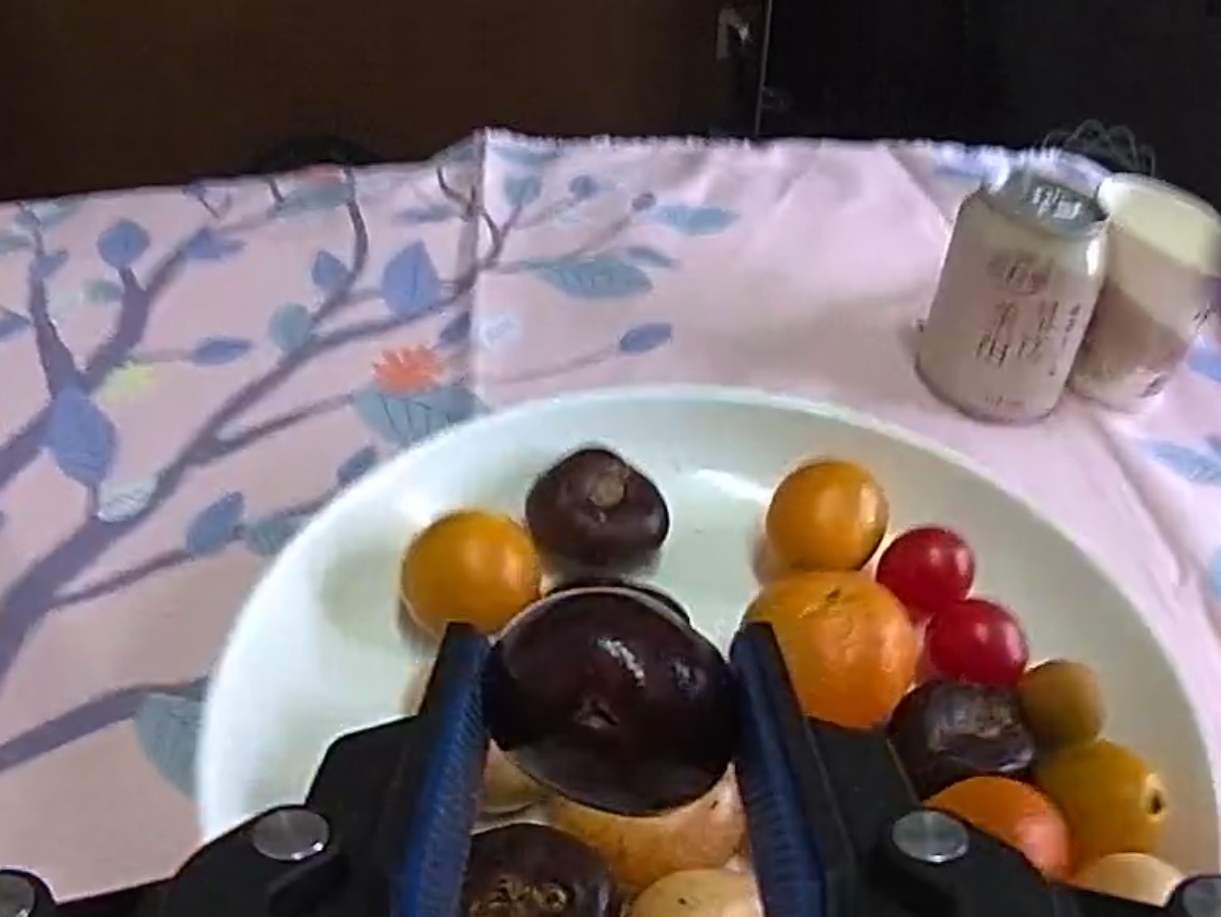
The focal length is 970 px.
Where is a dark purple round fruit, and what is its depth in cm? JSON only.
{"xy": [614, 698], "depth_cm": 10.4}
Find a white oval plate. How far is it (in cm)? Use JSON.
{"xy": [336, 572], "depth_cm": 25.2}
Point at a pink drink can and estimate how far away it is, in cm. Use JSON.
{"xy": [1011, 299], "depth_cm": 34.3}
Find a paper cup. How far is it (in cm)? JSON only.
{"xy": [1149, 288], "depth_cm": 34.4}
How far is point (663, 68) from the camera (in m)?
1.049
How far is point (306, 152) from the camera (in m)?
0.998
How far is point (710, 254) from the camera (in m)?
0.449
